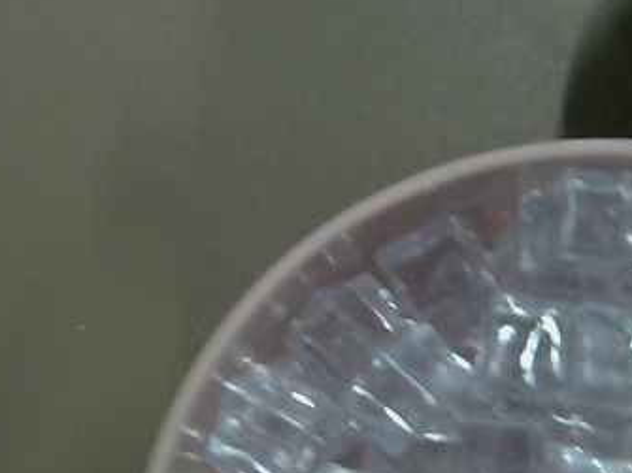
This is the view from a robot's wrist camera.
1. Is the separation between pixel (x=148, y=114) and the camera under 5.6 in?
No.
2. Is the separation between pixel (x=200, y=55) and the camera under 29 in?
Yes.
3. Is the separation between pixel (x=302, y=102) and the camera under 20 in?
Yes.
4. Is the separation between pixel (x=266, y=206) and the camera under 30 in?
Yes.
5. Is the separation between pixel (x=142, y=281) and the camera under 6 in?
No.
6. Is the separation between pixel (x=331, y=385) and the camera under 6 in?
No.
